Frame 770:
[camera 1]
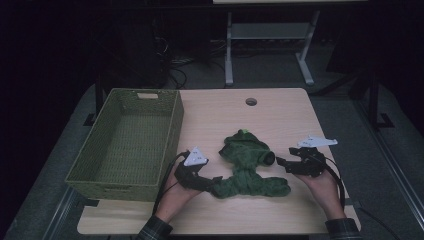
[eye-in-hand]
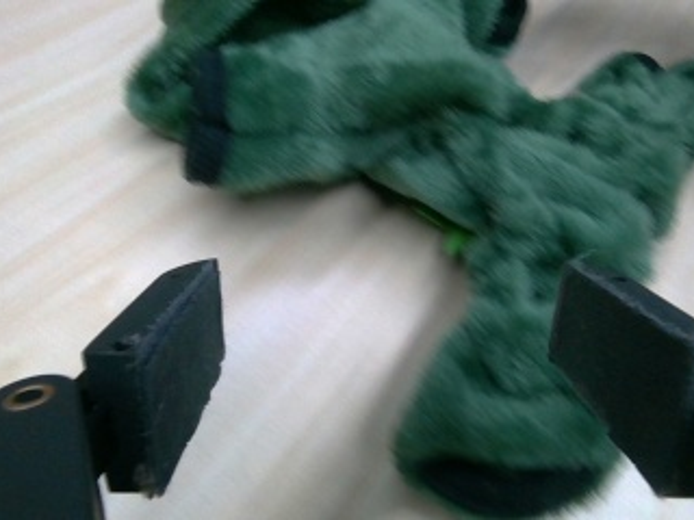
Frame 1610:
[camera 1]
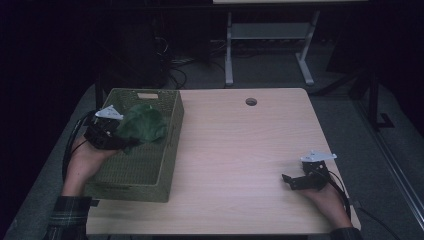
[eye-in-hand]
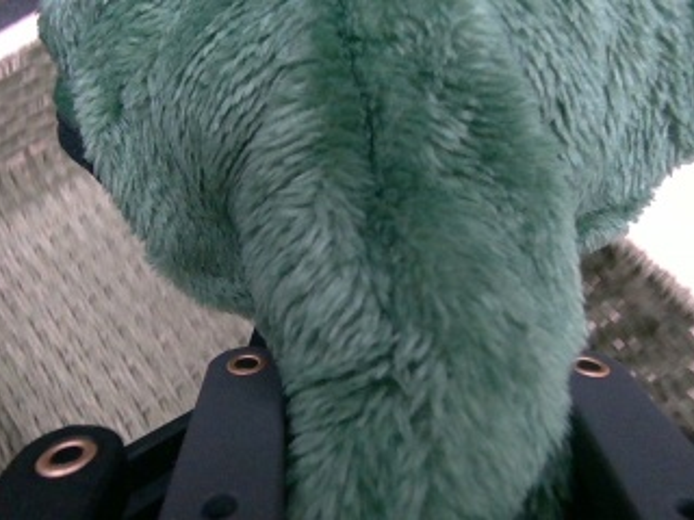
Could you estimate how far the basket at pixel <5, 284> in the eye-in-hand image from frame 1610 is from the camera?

28.4 centimetres or so.

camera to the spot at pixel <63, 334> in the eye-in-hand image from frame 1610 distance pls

27.2 centimetres or so.

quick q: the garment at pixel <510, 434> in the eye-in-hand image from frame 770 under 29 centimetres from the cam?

Yes.

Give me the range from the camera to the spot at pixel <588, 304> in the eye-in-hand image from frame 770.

8.7 centimetres, roughly.

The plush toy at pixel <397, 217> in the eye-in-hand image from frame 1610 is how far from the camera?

Its depth is about 6.5 centimetres.

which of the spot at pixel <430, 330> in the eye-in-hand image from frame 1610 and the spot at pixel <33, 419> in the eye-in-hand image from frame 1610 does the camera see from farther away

The spot at pixel <33, 419> in the eye-in-hand image from frame 1610, I'd say.

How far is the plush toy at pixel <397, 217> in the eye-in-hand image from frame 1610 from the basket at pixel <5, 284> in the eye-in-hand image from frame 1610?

Best guess: 30.8 centimetres.

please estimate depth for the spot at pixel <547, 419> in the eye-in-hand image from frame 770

Close to 12.3 centimetres.

